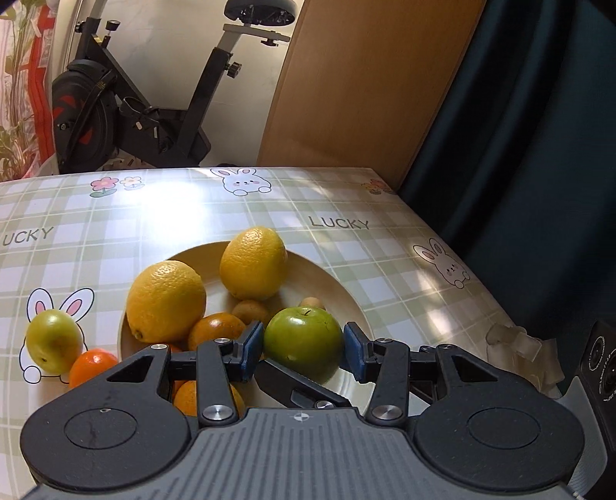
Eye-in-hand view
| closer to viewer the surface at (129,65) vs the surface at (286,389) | The surface at (286,389). |
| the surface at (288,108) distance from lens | 20 in. |
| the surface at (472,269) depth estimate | 17 in. |
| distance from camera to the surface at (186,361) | 4 in. |
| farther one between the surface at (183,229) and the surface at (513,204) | The surface at (513,204). |
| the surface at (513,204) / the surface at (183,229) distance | 18 in. |
